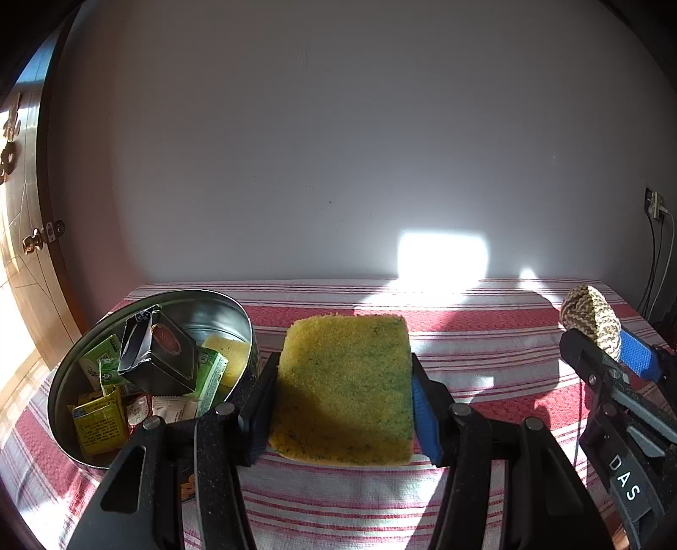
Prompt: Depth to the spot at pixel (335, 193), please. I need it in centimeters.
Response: 41.3 centimeters.

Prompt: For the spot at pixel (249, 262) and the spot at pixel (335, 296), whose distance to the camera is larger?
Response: The spot at pixel (249, 262).

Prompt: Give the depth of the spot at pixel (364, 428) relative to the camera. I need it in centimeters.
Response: 8.5 centimeters.

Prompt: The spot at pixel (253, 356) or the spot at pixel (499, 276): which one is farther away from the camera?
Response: The spot at pixel (499, 276).

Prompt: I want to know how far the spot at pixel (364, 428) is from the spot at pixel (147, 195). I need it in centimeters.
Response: 60.3 centimeters.

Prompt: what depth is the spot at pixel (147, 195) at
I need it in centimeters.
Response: 42.1 centimeters.

